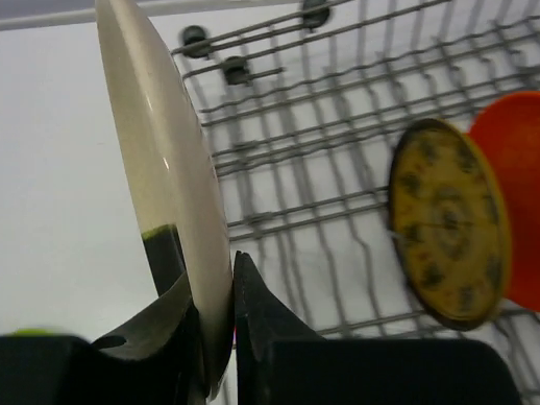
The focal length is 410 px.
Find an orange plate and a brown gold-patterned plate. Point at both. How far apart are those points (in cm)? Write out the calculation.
Orange plate: at (529, 197), depth ≈ 27.8 cm
Brown gold-patterned plate: at (445, 223), depth ≈ 29.9 cm
Gap across the image ≈ 5.1 cm
Depth gap = 29.9 − 27.8 = 2.1 cm
Total distance = √(gap across the image² + depth gap²) = √(5.1² + 2.1²) = 5.5 cm
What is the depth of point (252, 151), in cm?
43.2
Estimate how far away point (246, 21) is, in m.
0.51
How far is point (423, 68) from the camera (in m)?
0.42
